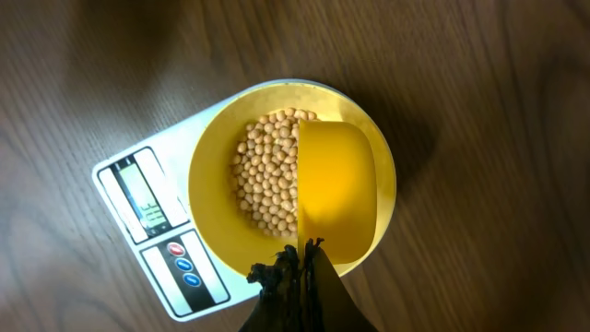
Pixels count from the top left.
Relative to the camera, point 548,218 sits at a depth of 257 millimetres.
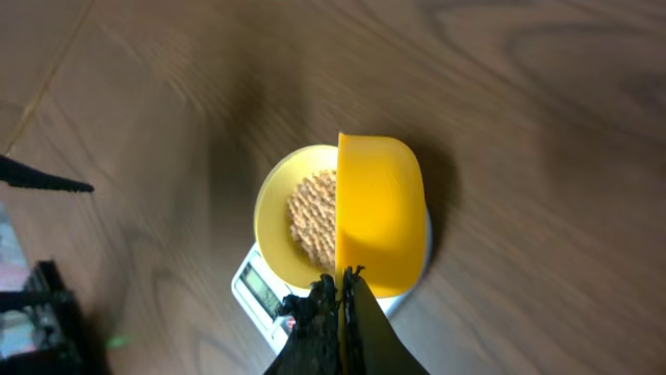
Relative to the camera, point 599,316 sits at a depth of 245 millimetres.
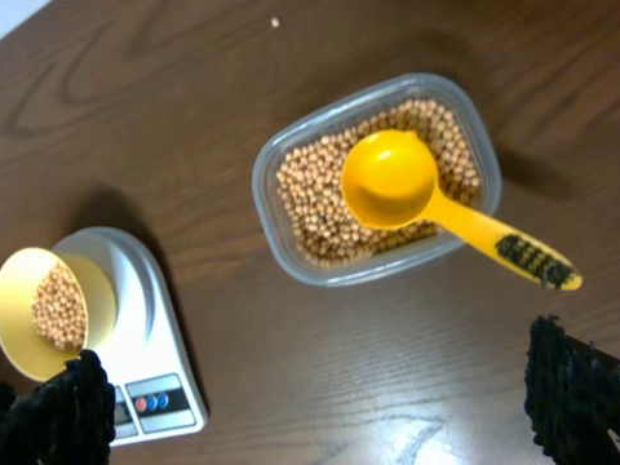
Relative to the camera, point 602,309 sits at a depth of 301 millimetres.
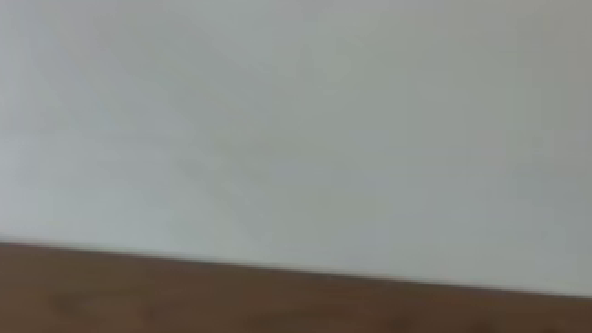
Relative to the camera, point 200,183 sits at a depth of 663 millimetres.
